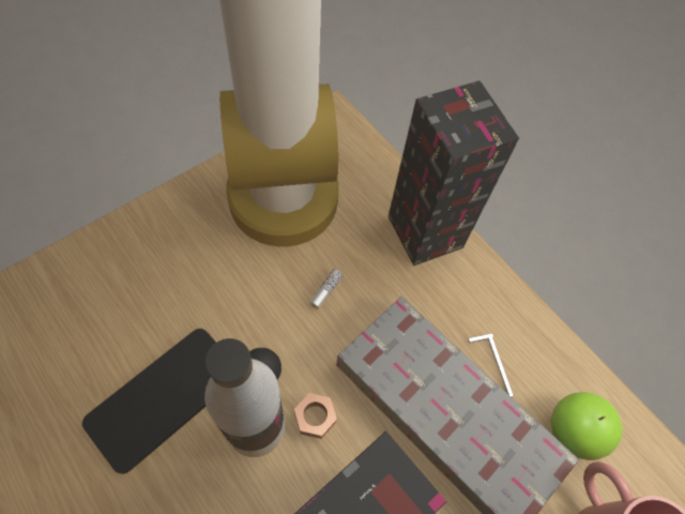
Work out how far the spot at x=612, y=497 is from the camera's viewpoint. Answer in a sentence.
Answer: From where the picture was taken, the spot at x=612, y=497 is about 57.7 centimeters away.
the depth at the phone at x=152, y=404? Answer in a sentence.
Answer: The phone at x=152, y=404 is at a depth of 58.7 centimeters.
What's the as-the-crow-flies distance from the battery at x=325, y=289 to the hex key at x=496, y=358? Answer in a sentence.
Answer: In the real scene, the battery at x=325, y=289 and the hex key at x=496, y=358 are separated by 20.4 centimeters, point to point.
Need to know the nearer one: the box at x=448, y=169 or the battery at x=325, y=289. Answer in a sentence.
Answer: The box at x=448, y=169 and the battery at x=325, y=289 differ in depth, and the closer of them is the box.
